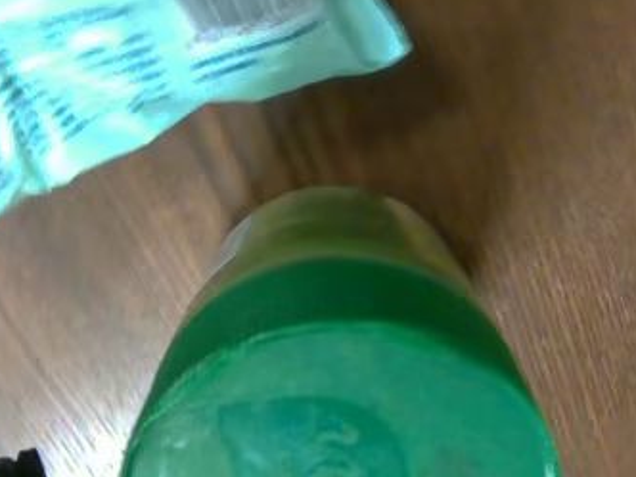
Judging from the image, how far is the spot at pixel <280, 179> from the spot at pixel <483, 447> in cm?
9.4

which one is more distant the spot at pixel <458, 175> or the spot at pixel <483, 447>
spot at pixel <458, 175>

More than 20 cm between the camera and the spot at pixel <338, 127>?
No.

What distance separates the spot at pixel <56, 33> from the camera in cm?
12.0

